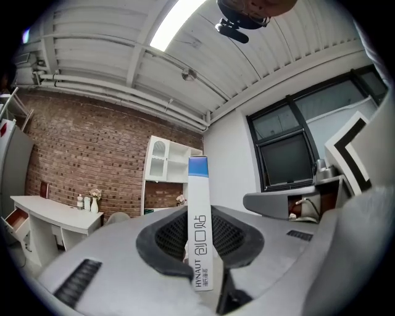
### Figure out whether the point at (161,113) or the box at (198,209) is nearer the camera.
The box at (198,209).

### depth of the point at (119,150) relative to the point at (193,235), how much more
1.19 metres.

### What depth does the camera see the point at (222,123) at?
2.11 metres.

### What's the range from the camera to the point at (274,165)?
1.37 metres.

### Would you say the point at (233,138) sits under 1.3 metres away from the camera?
Nope.

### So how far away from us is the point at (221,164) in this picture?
1.89 metres.

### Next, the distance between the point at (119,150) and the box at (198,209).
1.75 metres.

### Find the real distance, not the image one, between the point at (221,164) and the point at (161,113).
1.63 metres.

